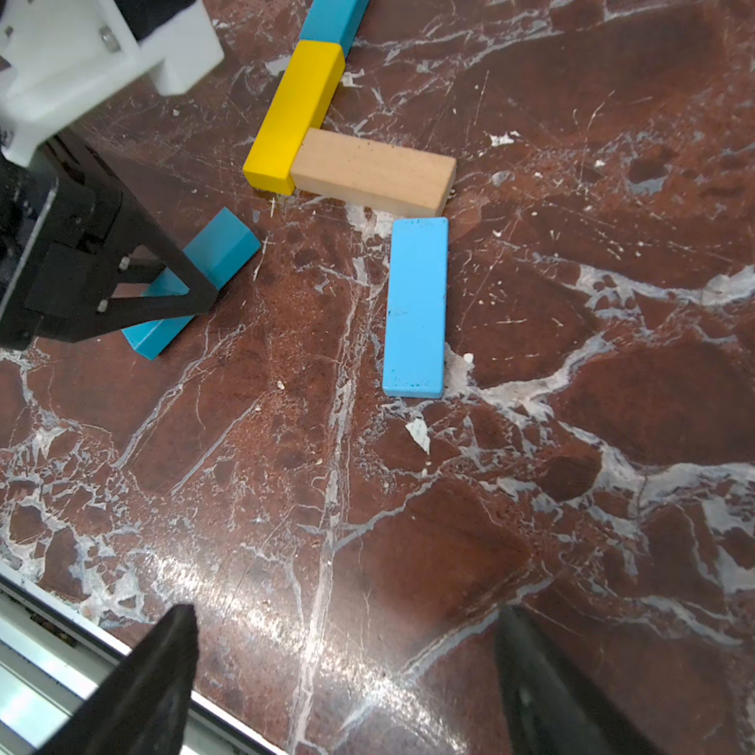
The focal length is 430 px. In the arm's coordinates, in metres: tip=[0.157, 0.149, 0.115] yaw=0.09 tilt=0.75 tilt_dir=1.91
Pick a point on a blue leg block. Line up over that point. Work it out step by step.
Blue leg block: pixel (341, 24)
Spot straight below the gripper: (400, 558)
Gap right in the picture ≈ -0.026 m
Gap up in the picture ≈ 0.291 m
Picture right, in the arm's axes = (cos(yaw), sin(yaw)) = (cos(0.09), sin(0.09)) = (0.996, 0.090)
Picture up, in the arm's axes = (-sin(yaw), cos(yaw)) = (-0.090, 0.996)
Move = gap right · picture right + gap up · picture up = -0.026 · (0.996, 0.090) + 0.291 · (-0.090, 0.996) = (-0.052, 0.287) m
Target = tip + move = (0.157, 0.149) + (-0.052, 0.287) = (0.105, 0.436) m
Length of the move = √((-0.052)² + 0.287²) = 0.292 m
Lined up before the move (within 0.02 m)? 0.292 ≥ 0.02, so no
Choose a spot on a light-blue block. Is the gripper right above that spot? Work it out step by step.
Light-blue block: pixel (413, 370)
Spot straight below the gripper: (400, 558)
Gap right in the picture ≈ 0.010 m
Gap up in the picture ≈ 0.080 m
Picture right, in the arm's axes = (cos(yaw), sin(yaw)) = (cos(0.09), sin(0.09)) = (0.996, 0.090)
Picture up, in the arm's axes = (-sin(yaw), cos(yaw)) = (-0.090, 0.996)
Move = gap right · picture right + gap up · picture up = 0.010 · (0.996, 0.090) + 0.080 · (-0.090, 0.996) = (0.003, 0.081) m
Target = tip + move = (0.157, 0.149) + (0.003, 0.081) = (0.160, 0.230) m
Length of the move = √(0.003² + 0.081²) = 0.081 m
Lined up (within 0.02 m)? 0.081 ≥ 0.02, so no
